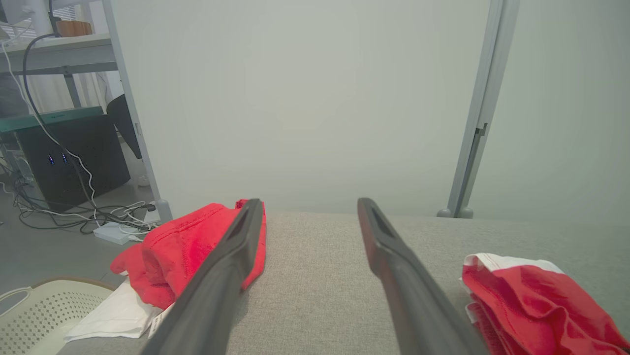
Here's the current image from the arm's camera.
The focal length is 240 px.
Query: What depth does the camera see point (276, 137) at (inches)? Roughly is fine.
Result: 29 inches
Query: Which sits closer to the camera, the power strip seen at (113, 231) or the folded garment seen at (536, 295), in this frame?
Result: The folded garment
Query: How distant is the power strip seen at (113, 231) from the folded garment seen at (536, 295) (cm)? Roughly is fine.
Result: 148 centimetres
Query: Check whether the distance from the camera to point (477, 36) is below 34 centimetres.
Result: No
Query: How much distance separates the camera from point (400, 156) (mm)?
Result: 715 millimetres
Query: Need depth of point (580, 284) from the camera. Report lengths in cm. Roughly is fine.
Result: 29 centimetres
